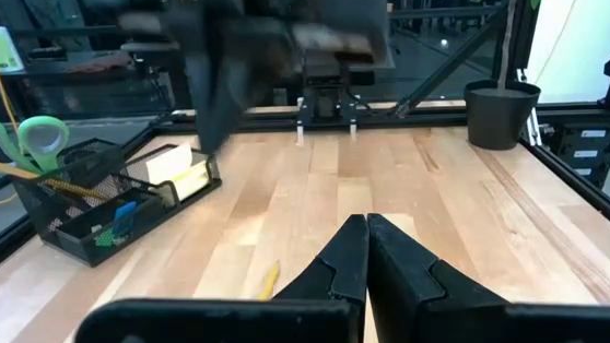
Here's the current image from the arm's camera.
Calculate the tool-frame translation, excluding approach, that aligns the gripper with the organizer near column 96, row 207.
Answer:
0.299 m left / 0.135 m down.
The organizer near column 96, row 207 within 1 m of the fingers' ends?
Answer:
Yep.
